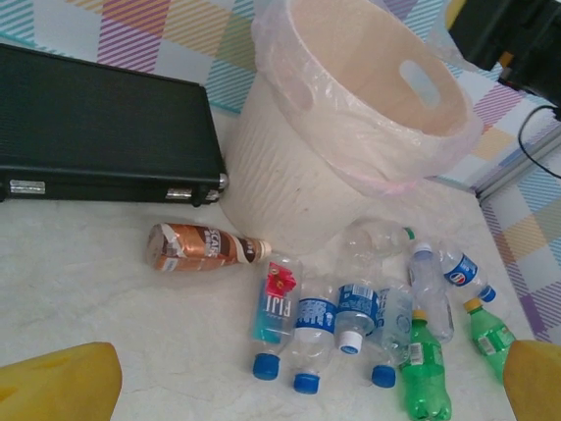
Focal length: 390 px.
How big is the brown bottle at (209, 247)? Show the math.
Real size: about 16.6 cm
Edges: (148, 247), (271, 247)
Size in pixels = 271 - 148 = 123 px
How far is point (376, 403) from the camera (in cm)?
53.6
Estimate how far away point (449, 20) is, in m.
0.324
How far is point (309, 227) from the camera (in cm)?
53.1
